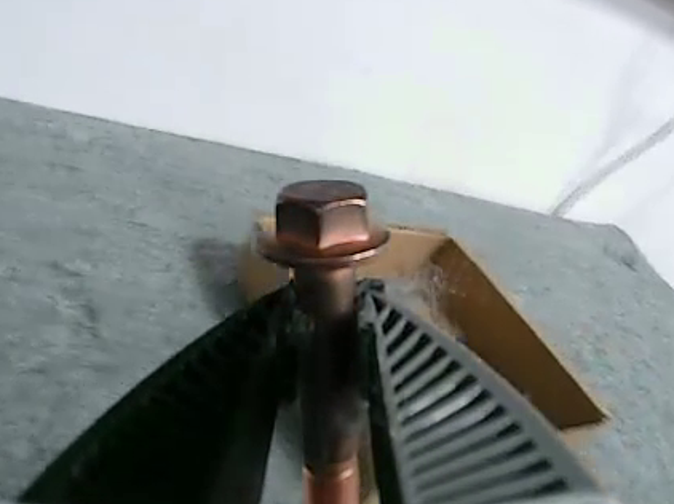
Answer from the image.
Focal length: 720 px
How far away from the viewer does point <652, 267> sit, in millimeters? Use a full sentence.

Point <652, 267> has a depth from the camera of 876 mm.

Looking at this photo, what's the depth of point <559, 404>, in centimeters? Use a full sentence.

The camera sees point <559, 404> at a depth of 40.6 cm.

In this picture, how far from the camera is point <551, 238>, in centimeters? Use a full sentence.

The z-distance from the camera to point <551, 238> is 73.8 cm.

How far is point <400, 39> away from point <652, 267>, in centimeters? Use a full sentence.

distance from point <400, 39> to point <652, 267> is roughly 51.0 cm

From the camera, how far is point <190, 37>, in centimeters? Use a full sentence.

The camera is separated from point <190, 37> by 46.0 cm.

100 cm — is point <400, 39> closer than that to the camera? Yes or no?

Yes.

